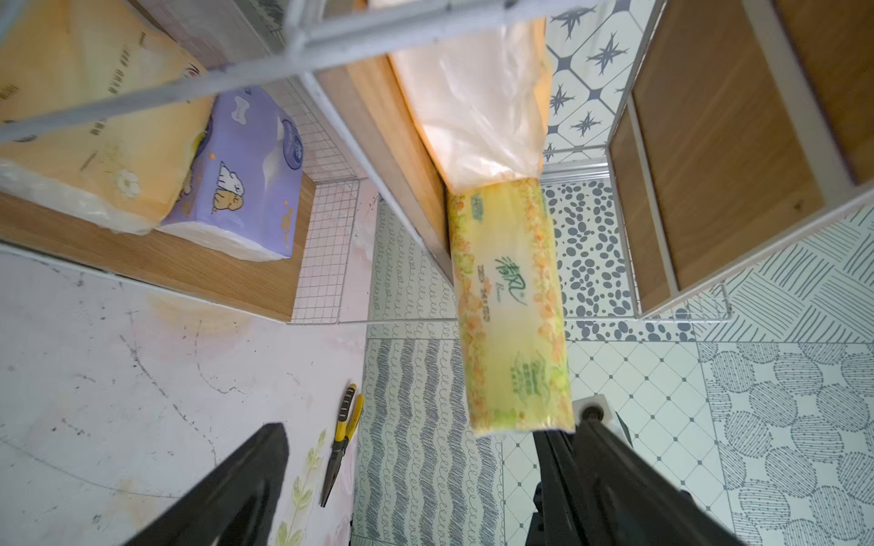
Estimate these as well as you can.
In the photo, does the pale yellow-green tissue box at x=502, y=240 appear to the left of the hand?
No

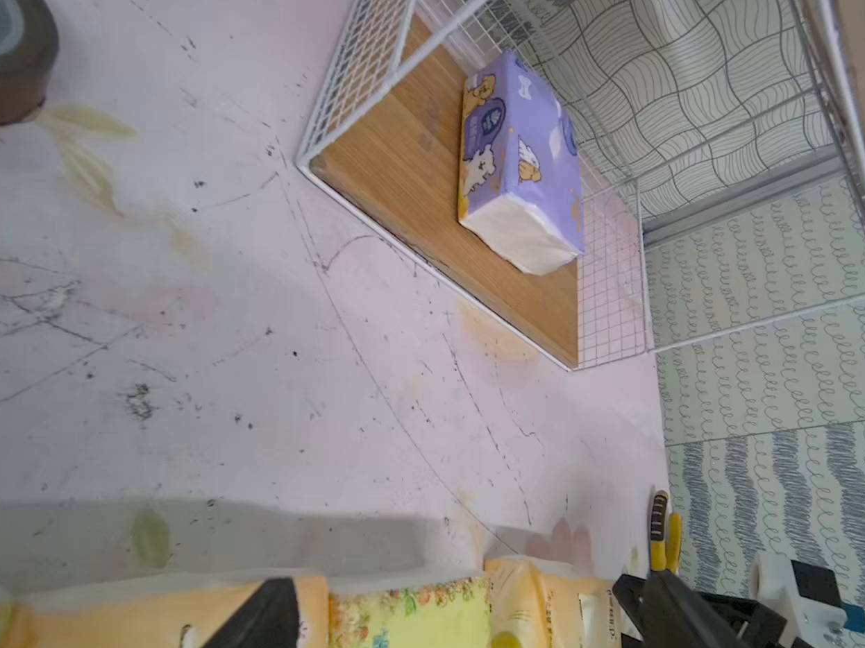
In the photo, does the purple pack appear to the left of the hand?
No

